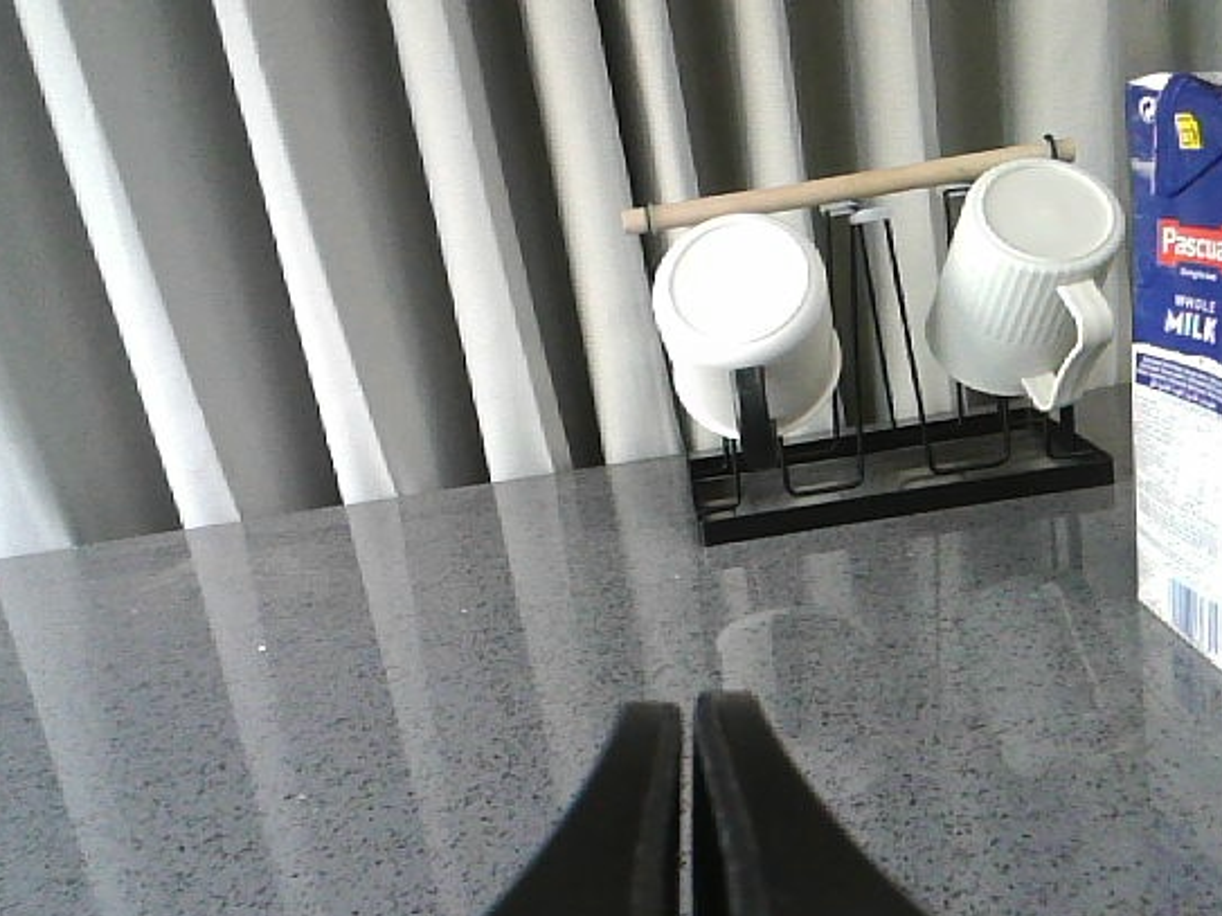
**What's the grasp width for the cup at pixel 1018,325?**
Approximately 83 millimeters

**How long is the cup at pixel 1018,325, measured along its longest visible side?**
Approximately 118 millimeters

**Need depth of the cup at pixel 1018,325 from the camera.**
Approximately 541 millimeters

